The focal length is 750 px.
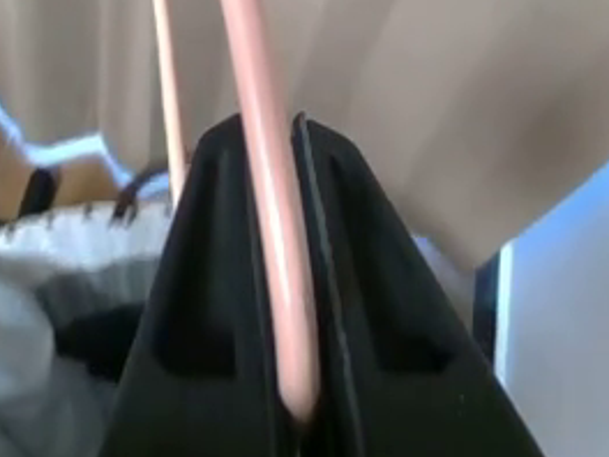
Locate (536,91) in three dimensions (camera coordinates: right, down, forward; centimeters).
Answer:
(28.3, -17.1, 96.1)

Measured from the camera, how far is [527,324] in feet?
3.588

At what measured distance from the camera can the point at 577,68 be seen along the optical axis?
900 mm

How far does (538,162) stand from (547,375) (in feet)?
0.896

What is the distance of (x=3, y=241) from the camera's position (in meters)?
0.697

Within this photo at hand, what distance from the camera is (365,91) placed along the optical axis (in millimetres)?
1089

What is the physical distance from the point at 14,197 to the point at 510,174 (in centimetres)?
73.7

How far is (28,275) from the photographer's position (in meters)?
0.771

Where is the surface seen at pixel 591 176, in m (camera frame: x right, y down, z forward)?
(0.350, -0.066, 0.975)

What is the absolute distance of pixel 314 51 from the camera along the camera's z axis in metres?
1.006

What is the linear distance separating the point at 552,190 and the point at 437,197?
8.63 inches

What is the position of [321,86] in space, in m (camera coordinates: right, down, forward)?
(0.022, -0.202, 1.070)

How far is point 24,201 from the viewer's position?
1.140 m

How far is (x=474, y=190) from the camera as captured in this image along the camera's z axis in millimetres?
1145

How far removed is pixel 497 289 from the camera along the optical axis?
1182 mm
